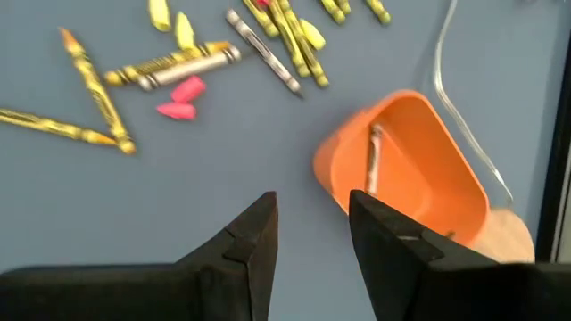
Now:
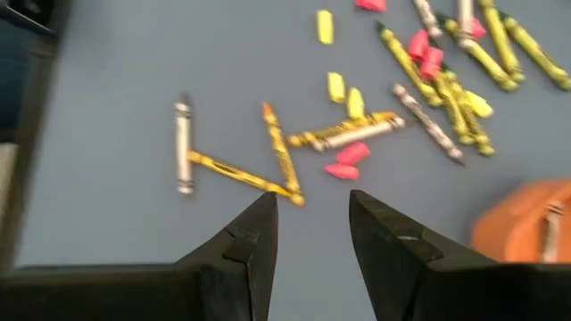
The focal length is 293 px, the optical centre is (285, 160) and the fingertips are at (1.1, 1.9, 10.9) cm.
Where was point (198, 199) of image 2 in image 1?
out of view
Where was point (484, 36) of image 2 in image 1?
out of view
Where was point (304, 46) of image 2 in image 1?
out of view
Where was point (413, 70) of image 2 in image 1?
out of view
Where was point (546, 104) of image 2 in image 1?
[371, 37]
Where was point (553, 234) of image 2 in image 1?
[375, 155]
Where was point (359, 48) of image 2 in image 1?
out of view
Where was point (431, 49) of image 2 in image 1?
out of view
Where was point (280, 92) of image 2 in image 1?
[84, 15]
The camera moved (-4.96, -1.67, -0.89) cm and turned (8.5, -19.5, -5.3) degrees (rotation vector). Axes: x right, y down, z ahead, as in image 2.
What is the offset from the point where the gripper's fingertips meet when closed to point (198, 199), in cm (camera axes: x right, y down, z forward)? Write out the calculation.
In image 1: out of view, so can't triangulate
Estimated depth ≈ 25.4 cm
Right of the camera = (x - centre x) * depth / focal length = (198 - 285) * 25.4 / 293 = -7.5 cm
Down from the camera = (y - centre y) * depth / focal length = (199 - 160) * 25.4 / 293 = 3.4 cm
Offset = (right, down, depth) - fingertips = (-7.5, 3.4, 25.4) - (1.1, 1.9, 10.9) = (-8.6, 1.5, 14.5) cm
If I closed now, would that point be between the fingertips? no
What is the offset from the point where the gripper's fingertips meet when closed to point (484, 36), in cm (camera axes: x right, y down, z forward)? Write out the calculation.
In image 1: out of view, so can't triangulate
Estimated depth ≈ 25.2 cm
Right of the camera ≈ 17.3 cm
Down from the camera ≈ -10.9 cm
Offset = (right, down, depth) - fingertips = (17.3, -10.9, 25.2) - (1.1, 1.9, 10.9) = (16.2, -12.8, 14.3) cm
If I closed now, would that point be between the fingertips? no
